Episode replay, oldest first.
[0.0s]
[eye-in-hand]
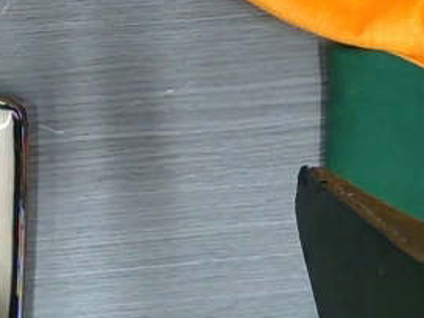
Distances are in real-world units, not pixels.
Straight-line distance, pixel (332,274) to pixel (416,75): 0.180 m.
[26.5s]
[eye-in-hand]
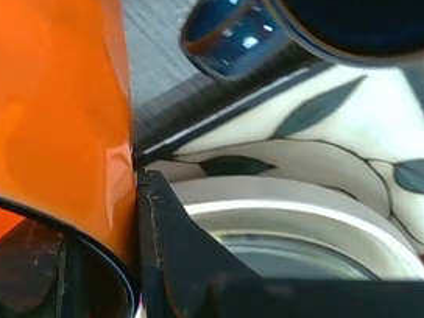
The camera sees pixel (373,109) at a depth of 0.225 m.
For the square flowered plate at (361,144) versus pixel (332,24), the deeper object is the square flowered plate at (361,144).
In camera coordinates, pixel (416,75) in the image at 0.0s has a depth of 0.284 m.
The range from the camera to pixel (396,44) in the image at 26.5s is 0.144 m.
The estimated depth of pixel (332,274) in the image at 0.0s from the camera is 0.128 m.
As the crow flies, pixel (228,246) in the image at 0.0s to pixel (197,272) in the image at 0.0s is 0.019 m.
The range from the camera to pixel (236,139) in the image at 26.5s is 0.225 m.
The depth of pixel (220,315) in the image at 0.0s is 0.309 m.
